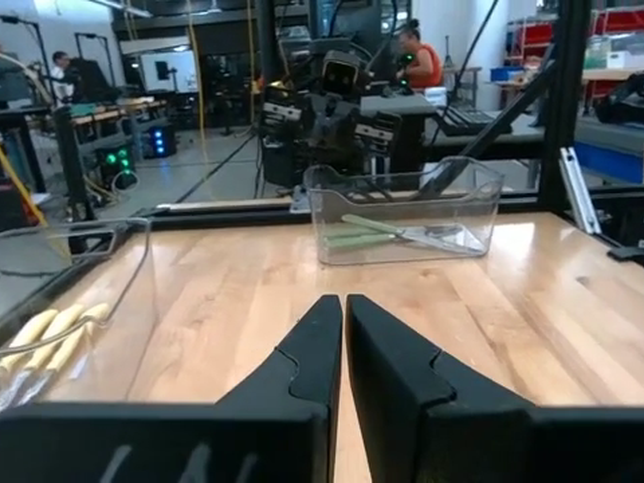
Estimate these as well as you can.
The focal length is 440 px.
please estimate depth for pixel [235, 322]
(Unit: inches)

18.5

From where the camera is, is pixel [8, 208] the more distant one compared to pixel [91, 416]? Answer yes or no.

Yes

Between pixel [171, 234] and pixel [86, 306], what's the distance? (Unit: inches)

10.2

